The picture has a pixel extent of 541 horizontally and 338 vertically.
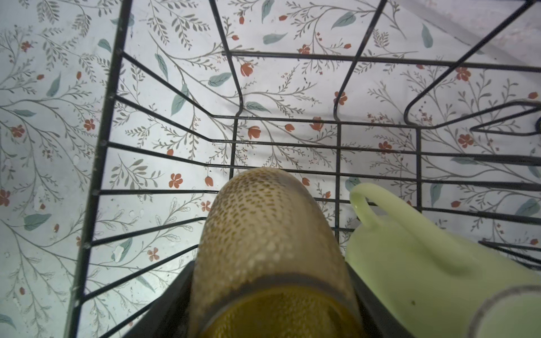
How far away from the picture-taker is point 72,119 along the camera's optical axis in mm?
232

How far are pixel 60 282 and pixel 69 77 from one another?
0.754 feet

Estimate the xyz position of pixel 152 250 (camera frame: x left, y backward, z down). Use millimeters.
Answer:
(131, -211, 91)

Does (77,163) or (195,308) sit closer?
(195,308)

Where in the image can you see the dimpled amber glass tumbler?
(263, 234)

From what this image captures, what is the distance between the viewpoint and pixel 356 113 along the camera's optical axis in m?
0.221

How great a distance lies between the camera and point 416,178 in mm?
209

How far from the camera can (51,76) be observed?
9.42 inches

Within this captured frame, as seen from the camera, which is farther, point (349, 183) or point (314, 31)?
point (314, 31)

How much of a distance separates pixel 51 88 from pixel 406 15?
452 mm

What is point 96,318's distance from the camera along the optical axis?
0.206 m

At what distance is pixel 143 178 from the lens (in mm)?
221

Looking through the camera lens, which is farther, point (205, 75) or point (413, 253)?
point (205, 75)

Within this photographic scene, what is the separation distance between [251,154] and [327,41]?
16.0 cm

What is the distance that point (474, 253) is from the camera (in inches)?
3.65

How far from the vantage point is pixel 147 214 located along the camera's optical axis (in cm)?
21.6

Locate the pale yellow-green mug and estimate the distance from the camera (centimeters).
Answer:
(424, 263), 10.3 centimeters

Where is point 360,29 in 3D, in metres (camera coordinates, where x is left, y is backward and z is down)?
(-0.113, -0.233, -0.155)

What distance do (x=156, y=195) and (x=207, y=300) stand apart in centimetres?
19.4
